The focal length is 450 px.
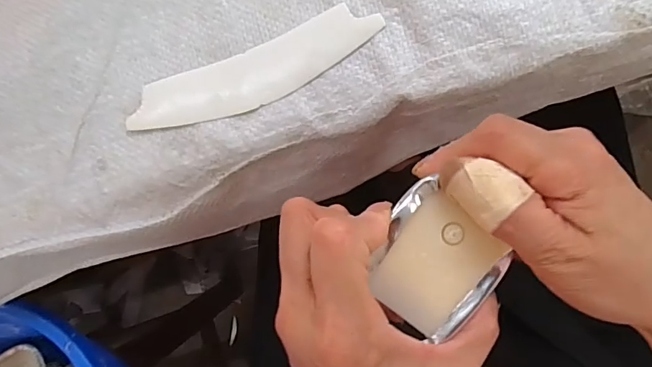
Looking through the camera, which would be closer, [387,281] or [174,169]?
[387,281]

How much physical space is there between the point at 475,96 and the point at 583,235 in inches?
4.89

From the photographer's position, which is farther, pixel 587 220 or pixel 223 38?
pixel 223 38

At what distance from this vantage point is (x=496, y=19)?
0.240 metres

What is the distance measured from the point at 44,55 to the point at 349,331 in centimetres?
24.6

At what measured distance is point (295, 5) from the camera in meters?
0.264

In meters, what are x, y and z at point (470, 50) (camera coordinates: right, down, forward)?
(0.080, -0.073, 0.243)

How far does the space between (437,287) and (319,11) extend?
0.170 m

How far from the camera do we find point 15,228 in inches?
11.05

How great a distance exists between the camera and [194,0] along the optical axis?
0.896ft

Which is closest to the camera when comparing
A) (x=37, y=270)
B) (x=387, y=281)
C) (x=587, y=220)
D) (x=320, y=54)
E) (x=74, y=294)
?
(x=587, y=220)

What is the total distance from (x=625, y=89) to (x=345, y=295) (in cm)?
78.7

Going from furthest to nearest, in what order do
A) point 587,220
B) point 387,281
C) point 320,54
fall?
point 320,54 → point 387,281 → point 587,220

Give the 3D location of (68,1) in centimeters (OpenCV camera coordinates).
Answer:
(-15.2, -10.8, 27.2)

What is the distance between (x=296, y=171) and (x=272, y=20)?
0.092 meters

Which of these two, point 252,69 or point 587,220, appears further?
point 252,69

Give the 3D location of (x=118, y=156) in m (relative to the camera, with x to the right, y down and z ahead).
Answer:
(-0.124, -0.016, 0.274)

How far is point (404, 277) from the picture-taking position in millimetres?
184

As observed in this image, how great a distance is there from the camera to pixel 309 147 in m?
0.268

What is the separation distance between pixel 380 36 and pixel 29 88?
0.208m

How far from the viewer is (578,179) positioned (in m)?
0.156

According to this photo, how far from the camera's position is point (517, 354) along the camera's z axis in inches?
12.36

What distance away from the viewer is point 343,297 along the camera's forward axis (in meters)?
0.153
